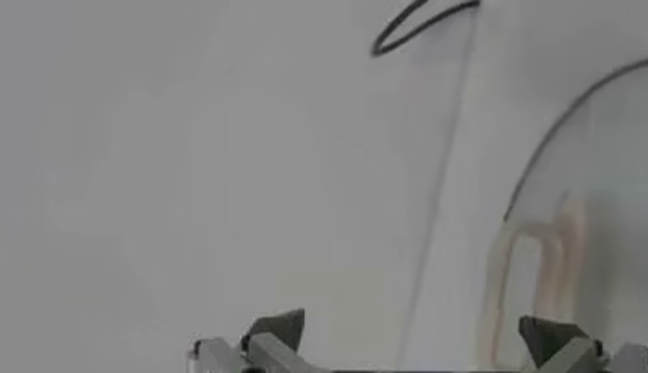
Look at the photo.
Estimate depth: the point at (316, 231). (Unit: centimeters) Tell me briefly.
The z-distance from the camera to the point at (316, 231) is 60.2 cm.

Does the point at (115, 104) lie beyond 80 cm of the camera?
nope

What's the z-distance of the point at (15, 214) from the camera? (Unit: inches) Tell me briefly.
The point at (15, 214) appears at a camera distance of 22.6 in.

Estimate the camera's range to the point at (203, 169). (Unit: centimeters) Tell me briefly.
Relative to the camera, the point at (203, 169) sits at a depth of 59.0 cm.

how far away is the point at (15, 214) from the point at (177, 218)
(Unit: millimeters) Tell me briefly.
The point at (177, 218) and the point at (15, 214) are 157 mm apart.

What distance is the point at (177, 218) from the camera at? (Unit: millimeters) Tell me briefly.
The point at (177, 218) lies at roughly 588 mm from the camera.

